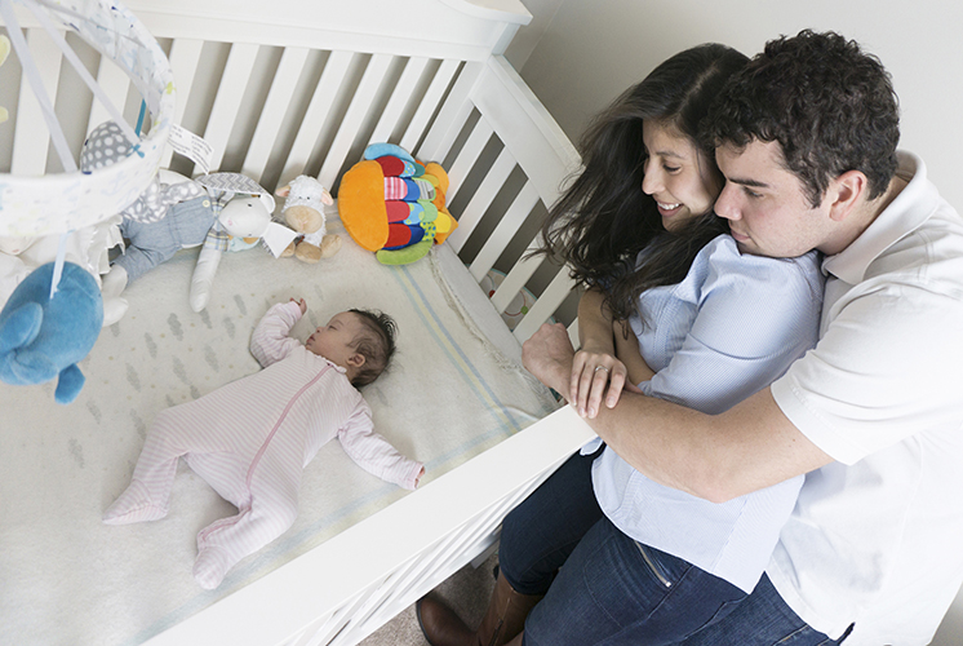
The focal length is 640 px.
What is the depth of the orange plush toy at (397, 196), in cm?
152.6
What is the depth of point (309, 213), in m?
1.424
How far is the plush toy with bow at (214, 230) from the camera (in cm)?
127.1
